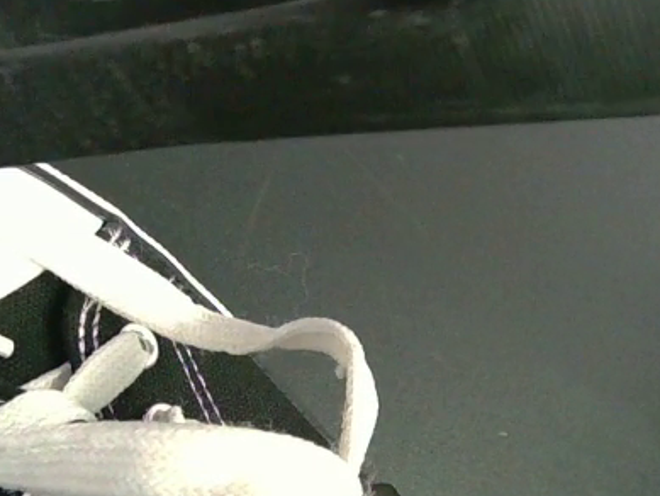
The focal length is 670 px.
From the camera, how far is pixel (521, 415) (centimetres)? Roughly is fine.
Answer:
23 cm
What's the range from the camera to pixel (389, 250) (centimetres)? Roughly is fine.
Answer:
23 cm
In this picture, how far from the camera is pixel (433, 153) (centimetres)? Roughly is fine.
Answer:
27 cm
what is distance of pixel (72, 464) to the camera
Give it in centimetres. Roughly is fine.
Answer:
10 cm
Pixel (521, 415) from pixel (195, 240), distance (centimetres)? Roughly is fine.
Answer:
13 cm
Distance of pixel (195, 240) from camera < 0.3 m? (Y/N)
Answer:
Y
